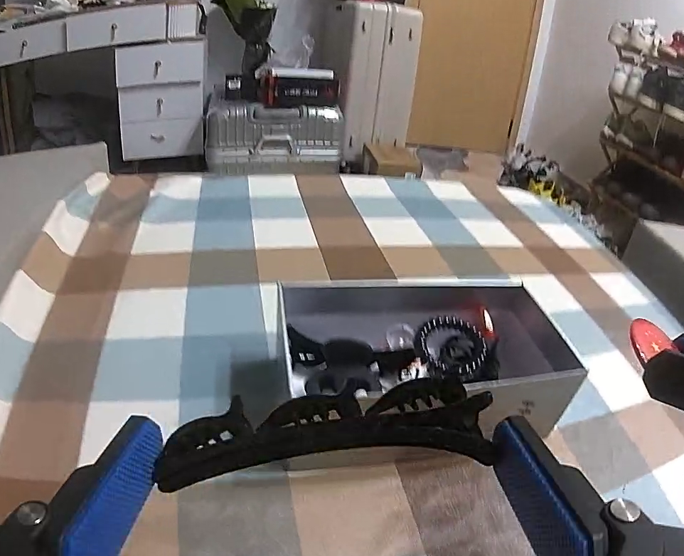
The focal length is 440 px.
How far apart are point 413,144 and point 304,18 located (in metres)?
0.922

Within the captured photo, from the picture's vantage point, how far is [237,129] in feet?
4.552

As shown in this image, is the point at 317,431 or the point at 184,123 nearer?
the point at 317,431

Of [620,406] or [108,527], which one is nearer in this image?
[108,527]

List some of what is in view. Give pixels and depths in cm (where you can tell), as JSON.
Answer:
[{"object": "black beaded bracelet", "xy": [454, 345]}, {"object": "open grey box", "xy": [532, 388], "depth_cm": 22.9}]

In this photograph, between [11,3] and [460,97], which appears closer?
[11,3]

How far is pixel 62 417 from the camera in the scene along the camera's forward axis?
0.234 meters

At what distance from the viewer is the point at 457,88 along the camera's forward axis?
2211 mm

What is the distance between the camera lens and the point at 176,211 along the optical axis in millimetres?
483

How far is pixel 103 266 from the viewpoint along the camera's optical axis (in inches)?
14.90

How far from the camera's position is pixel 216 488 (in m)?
0.216

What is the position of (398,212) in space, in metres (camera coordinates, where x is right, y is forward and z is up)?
(0.071, 0.540, 0.082)

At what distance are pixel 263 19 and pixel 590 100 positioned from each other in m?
1.635

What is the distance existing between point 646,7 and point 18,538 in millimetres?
2360

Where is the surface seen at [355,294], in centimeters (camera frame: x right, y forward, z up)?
(0.9, 28.8, -1.1)

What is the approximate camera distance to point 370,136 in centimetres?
171.6

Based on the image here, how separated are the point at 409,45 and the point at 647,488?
1.682 metres

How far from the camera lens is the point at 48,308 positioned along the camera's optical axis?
0.318 m
